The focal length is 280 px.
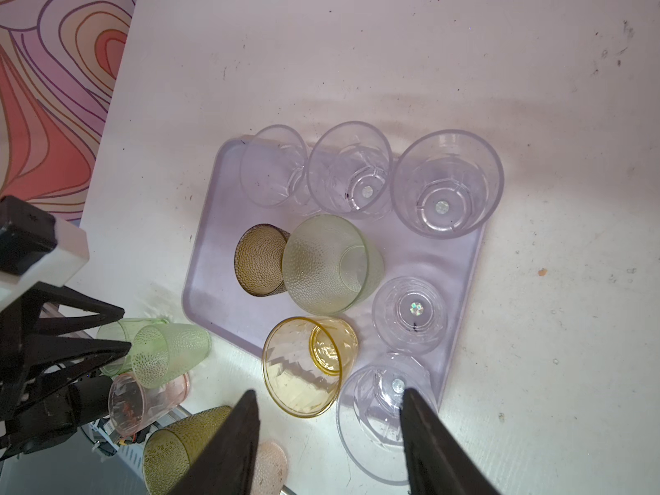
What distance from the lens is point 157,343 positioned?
34.7cm

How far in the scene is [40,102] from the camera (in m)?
0.525

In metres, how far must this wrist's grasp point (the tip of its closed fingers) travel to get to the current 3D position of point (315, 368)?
0.175

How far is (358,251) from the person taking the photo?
21.9 cm

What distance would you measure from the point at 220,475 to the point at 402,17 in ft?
1.440

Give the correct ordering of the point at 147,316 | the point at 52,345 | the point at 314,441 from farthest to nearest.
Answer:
the point at 147,316
the point at 314,441
the point at 52,345

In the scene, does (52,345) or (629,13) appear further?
(629,13)

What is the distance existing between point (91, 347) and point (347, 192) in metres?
0.278

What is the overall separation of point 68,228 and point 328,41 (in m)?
0.368

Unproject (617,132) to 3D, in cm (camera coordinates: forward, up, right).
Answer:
(25.6, 9.8, 26.2)

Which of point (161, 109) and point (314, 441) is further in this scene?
point (161, 109)

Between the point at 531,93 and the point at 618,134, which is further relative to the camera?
the point at 531,93

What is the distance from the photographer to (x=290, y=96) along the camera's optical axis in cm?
39.7

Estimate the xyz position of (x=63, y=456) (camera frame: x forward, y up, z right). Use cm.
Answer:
(51.9, -37.5, -51.0)

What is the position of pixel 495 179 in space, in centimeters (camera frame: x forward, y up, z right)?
(21.3, 4.9, 12.6)

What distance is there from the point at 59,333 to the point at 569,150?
49.7 cm

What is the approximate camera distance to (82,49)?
0.558m

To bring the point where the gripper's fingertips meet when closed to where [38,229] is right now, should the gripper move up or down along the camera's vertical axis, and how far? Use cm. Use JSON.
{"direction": "up", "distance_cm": 6.0}

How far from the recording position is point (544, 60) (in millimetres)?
283

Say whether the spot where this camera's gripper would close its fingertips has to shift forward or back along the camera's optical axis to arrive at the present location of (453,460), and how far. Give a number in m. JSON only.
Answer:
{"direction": "back", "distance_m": 0.031}

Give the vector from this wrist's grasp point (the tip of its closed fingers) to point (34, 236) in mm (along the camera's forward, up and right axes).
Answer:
(60, 56, -166)

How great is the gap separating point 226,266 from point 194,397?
19.2 centimetres

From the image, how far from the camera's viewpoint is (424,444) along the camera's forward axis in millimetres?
72

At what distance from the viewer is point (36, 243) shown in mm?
155

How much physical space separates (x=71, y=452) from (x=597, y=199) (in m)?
0.870

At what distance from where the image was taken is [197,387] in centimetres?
41.5

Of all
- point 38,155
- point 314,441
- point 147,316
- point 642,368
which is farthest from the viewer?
point 38,155
